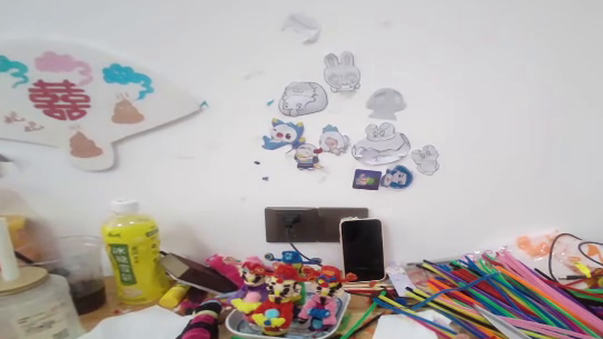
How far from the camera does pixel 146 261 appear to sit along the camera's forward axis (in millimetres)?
568

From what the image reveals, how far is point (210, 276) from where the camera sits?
1.839ft

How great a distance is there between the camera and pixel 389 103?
54.4cm

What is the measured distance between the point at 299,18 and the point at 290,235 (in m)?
0.43

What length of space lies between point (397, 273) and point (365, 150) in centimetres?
29.0

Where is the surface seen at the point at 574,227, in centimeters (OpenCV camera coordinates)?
(53.1, 14.7, 57.8)

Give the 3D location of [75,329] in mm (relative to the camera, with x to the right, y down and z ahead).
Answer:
(-259, 258, 486)

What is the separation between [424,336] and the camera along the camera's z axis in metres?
0.42

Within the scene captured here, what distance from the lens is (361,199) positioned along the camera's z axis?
1.945ft

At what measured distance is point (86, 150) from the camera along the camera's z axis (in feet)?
2.00

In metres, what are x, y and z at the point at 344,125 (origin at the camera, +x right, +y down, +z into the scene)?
(0.070, -0.090, 0.561)

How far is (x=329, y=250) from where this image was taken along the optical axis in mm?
638

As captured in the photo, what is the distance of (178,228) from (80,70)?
317mm

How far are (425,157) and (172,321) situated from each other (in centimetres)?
48.0

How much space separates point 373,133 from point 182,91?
0.28m

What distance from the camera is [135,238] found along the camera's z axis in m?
0.55

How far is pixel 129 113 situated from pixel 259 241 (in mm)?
314

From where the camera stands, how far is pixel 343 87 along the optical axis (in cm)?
54.1
